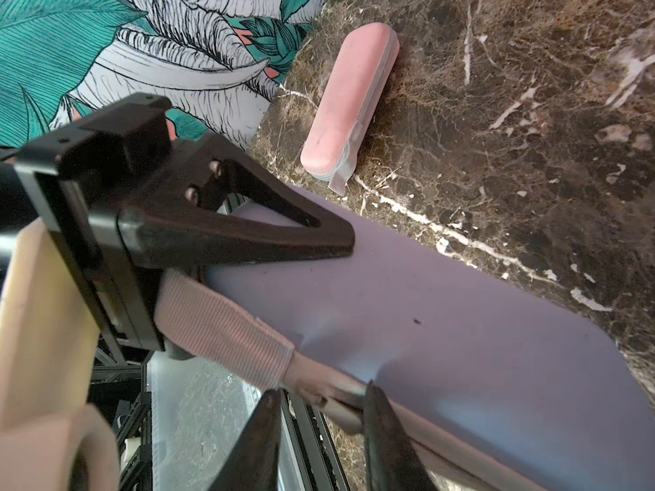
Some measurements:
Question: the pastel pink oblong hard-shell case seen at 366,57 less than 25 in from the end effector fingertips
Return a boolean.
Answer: true

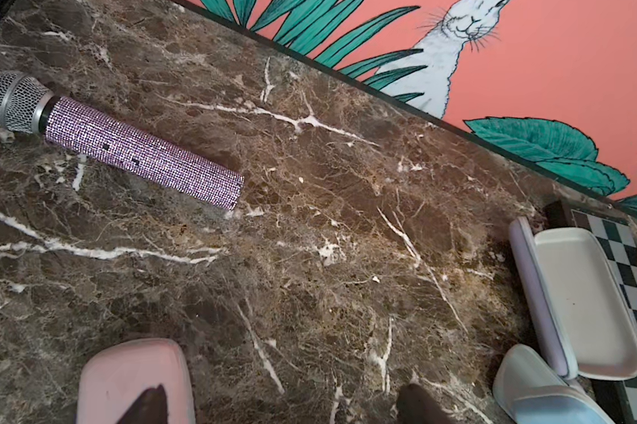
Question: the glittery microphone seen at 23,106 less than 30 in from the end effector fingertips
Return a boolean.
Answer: true

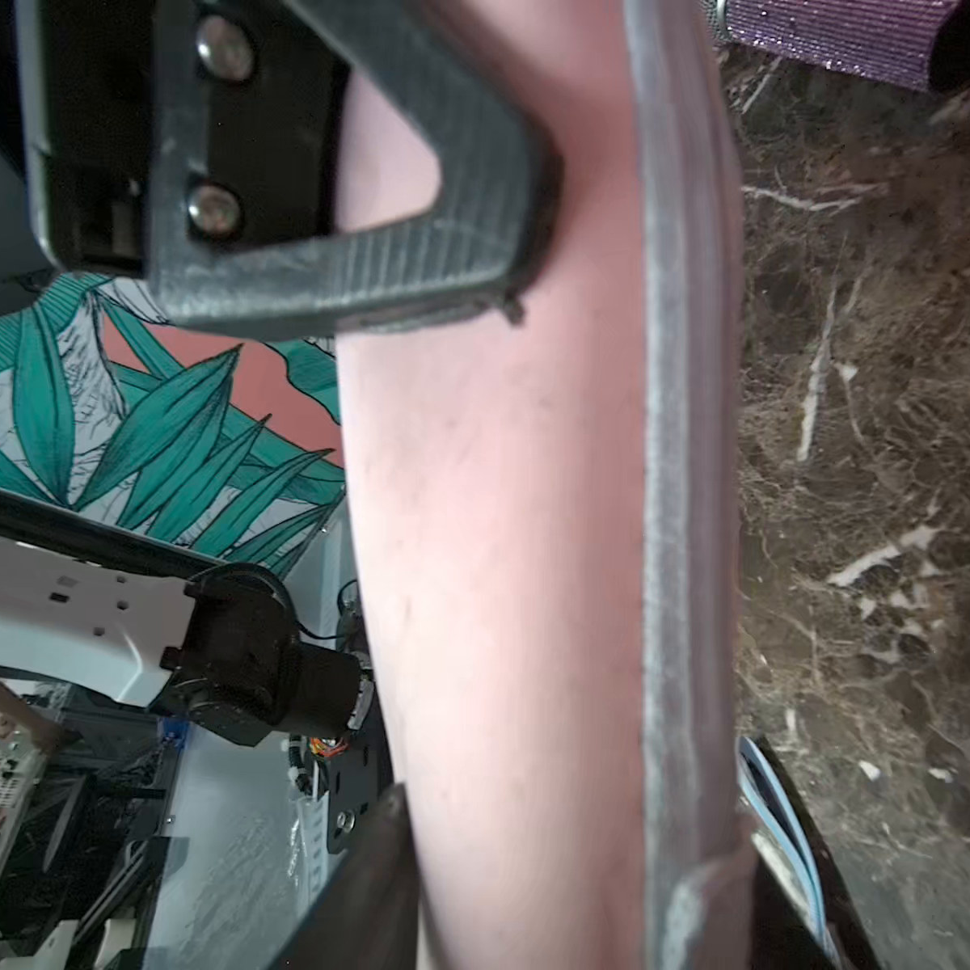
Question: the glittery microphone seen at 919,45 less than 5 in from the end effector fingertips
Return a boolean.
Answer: false

